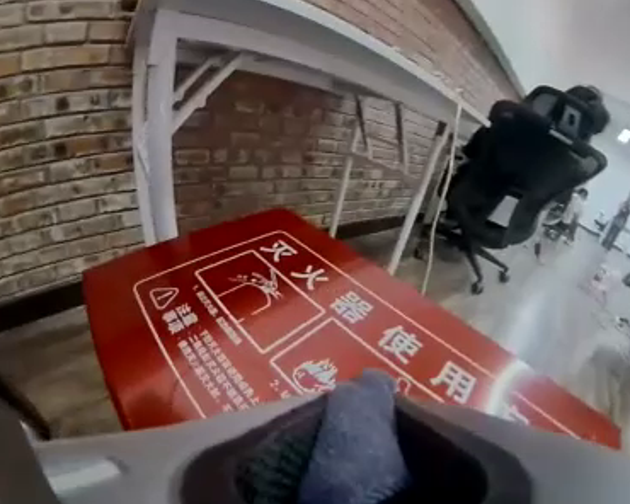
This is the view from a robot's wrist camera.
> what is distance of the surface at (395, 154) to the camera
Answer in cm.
137.2 cm
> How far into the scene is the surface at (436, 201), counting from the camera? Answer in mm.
1847 mm
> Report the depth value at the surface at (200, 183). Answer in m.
0.858 m
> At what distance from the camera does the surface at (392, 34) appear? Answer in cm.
93.3 cm
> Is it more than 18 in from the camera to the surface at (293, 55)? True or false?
false
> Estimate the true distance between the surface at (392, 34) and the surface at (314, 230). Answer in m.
1.228 m
